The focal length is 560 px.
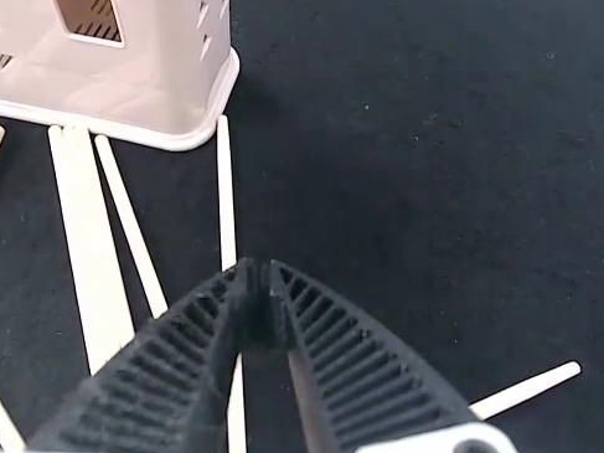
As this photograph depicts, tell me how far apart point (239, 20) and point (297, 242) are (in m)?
0.124

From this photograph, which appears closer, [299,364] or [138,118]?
[299,364]

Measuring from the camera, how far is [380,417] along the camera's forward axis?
8.9 cm

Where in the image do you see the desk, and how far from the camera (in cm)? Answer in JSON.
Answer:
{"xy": [470, 98], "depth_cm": 25.0}

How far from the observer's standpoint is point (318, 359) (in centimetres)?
10.3

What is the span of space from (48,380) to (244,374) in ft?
0.214

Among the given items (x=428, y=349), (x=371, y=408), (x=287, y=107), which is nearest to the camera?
(x=371, y=408)

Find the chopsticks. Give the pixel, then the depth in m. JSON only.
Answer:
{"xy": [87, 235], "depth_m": 0.215}

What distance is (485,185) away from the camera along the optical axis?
0.228 metres

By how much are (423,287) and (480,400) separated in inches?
1.65

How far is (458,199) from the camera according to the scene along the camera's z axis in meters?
0.225

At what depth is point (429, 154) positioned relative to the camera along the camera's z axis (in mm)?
236

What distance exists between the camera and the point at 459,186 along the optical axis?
228mm

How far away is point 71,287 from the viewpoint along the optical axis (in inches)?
8.15

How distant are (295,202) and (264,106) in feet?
0.169

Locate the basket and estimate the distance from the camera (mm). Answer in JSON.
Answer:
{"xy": [161, 36], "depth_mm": 193}

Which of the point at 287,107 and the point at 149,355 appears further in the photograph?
the point at 287,107

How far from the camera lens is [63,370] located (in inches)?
7.60

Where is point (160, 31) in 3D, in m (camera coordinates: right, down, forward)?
(-0.048, -0.067, 0.190)

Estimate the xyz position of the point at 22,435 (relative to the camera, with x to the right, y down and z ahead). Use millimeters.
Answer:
(-89, 66, 183)
